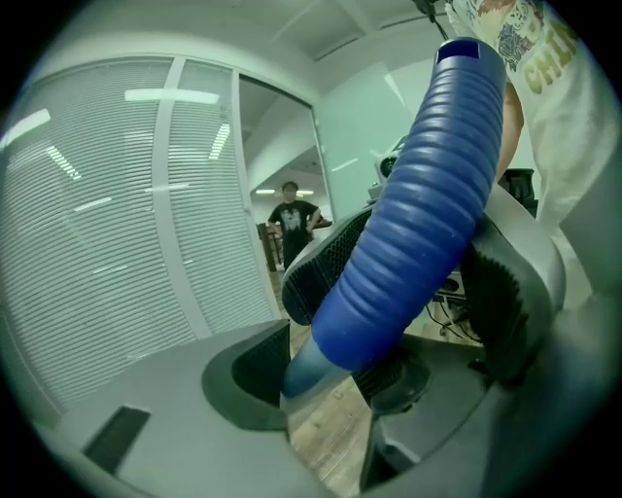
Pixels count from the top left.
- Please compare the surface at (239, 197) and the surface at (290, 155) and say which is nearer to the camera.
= surface at (239, 197)
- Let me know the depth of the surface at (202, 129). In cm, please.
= 60.3
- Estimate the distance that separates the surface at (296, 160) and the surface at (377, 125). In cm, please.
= 175.6
